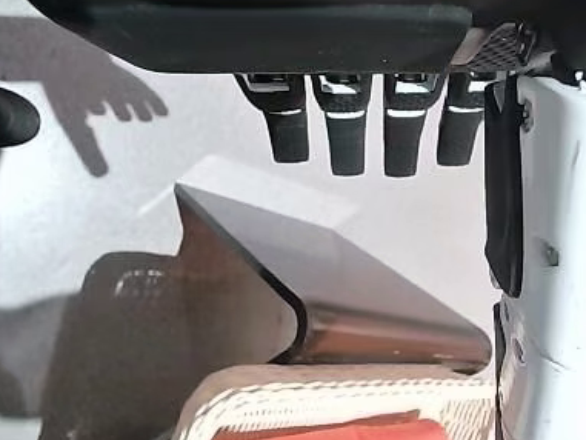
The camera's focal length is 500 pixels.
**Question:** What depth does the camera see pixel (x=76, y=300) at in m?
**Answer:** 0.609 m

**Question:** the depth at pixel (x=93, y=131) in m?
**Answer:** 0.595 m

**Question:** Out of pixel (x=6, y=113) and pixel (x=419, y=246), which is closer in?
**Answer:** Pixel (x=6, y=113)

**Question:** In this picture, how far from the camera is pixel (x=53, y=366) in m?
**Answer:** 0.605 m

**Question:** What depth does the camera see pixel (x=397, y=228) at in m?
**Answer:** 0.861 m

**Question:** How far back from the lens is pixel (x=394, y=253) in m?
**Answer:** 0.867 m

